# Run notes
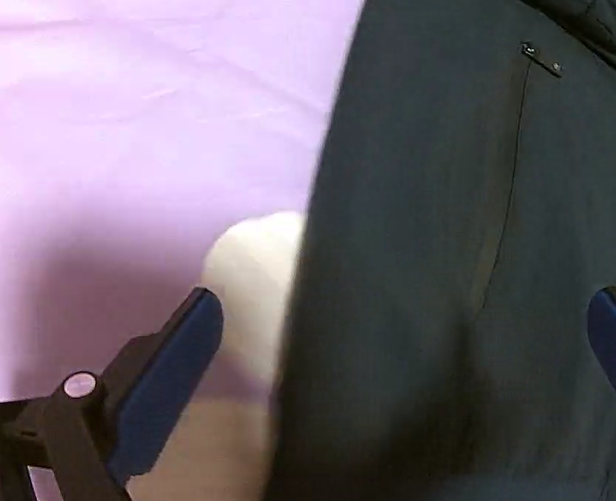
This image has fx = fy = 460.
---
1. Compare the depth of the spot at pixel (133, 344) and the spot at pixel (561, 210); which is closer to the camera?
spot at pixel (133, 344)
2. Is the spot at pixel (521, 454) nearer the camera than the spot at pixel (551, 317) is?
Yes.
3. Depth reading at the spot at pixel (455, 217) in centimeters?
17.4
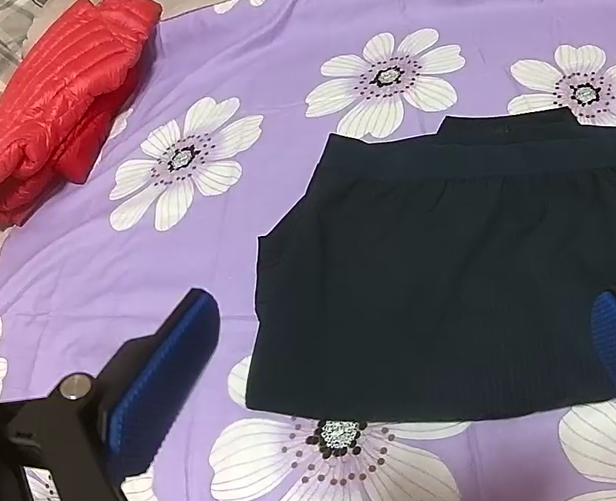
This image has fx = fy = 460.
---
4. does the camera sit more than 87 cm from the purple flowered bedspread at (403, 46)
No.
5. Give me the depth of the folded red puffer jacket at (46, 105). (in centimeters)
66.0
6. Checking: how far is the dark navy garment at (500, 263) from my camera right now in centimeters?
41.4
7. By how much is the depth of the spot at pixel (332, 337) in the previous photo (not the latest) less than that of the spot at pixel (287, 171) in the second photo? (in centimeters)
45.0
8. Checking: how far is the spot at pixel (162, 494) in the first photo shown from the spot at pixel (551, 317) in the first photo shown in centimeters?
16.3
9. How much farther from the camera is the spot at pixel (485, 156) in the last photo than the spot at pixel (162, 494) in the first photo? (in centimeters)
36.3
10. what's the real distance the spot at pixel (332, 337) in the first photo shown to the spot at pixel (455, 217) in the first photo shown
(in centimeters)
7.1
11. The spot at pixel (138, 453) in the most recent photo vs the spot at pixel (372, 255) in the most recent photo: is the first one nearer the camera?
Yes.
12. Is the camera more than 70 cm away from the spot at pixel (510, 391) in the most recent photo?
No.
